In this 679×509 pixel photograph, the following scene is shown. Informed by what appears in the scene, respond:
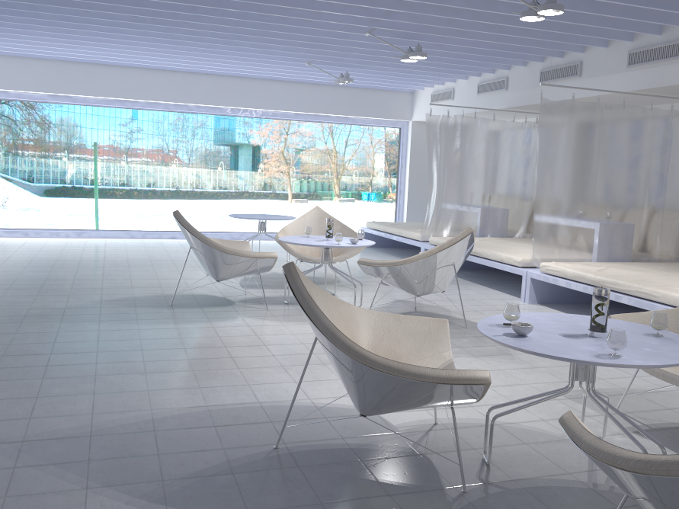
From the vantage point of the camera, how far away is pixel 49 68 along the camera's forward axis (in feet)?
30.3

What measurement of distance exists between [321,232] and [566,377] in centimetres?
353

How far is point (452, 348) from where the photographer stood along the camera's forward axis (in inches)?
174

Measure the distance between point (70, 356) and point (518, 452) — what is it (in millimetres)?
2522

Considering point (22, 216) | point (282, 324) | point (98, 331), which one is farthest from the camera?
point (22, 216)

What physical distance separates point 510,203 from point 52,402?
21.6 ft

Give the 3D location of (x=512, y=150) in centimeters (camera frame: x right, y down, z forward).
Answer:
(217, -130, 846)

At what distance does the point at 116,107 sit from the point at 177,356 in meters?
6.75

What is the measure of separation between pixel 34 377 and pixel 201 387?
0.86 m

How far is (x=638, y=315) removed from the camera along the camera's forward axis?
3.41 m

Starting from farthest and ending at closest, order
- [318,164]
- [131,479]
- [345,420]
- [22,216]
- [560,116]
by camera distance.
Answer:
1. [318,164]
2. [22,216]
3. [560,116]
4. [345,420]
5. [131,479]

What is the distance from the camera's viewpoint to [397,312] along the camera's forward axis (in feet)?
18.1

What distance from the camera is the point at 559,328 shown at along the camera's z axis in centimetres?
270

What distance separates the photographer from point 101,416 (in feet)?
9.77

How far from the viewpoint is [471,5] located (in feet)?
17.6

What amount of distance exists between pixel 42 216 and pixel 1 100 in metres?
1.89

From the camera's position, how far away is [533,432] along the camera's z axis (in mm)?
3008

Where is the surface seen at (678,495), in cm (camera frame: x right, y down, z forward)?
(74, 53, 147)

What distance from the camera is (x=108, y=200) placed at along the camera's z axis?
1137cm

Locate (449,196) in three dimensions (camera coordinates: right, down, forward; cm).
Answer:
(136, -71, 829)

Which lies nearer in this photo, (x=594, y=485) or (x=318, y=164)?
(x=594, y=485)

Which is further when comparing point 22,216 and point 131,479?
point 22,216

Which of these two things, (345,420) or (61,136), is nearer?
(345,420)
